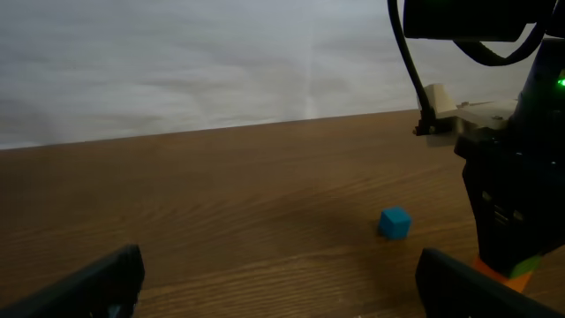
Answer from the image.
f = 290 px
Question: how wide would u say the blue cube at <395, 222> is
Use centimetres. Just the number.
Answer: 3.7

